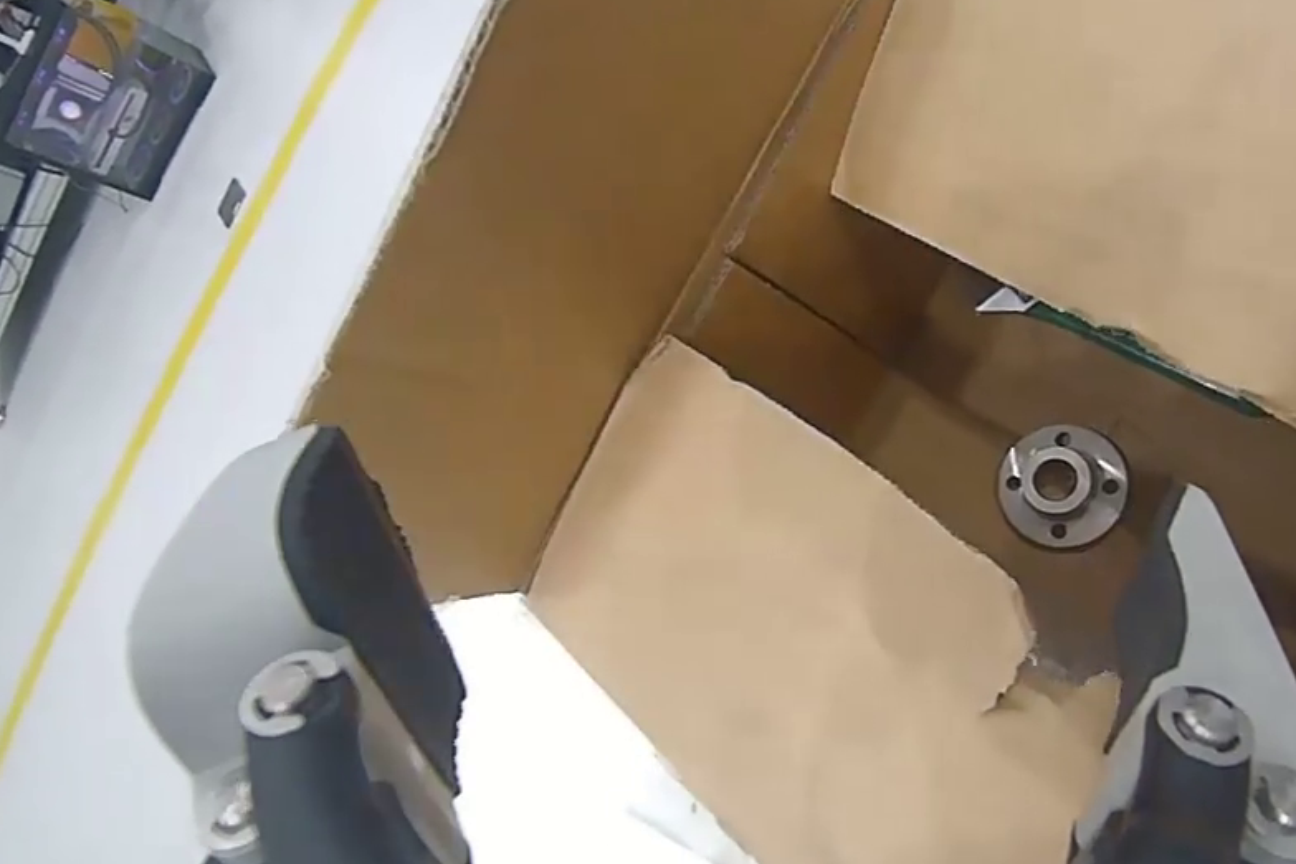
> Does the round metal flange measure wider than 0.02 meters across? Return JSON.
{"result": true}
> Guess how far the round metal flange is from the lens. Report lengths in meters. Return JSON.
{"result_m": 0.362}
